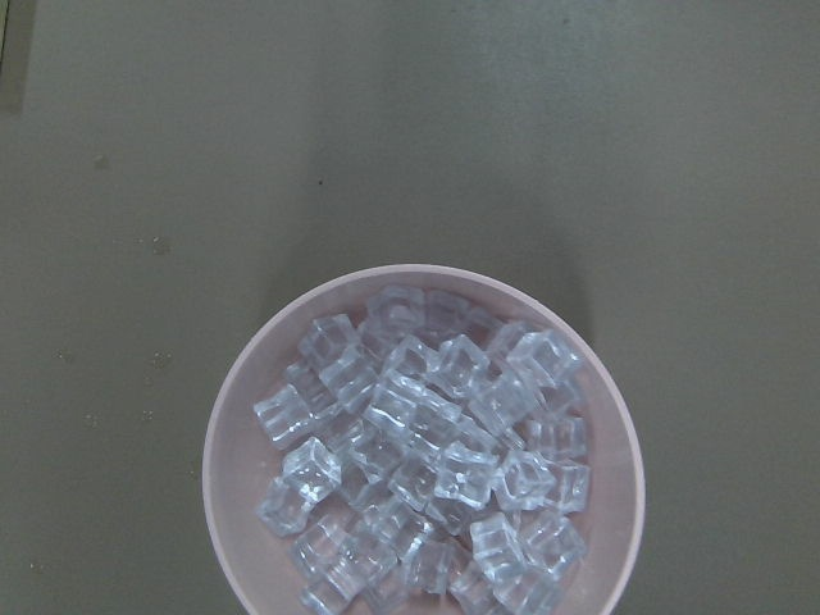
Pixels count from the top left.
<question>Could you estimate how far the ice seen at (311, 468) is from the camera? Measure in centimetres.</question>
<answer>31.1 cm.</answer>
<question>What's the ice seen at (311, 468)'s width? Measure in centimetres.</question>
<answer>2.9 cm.</answer>
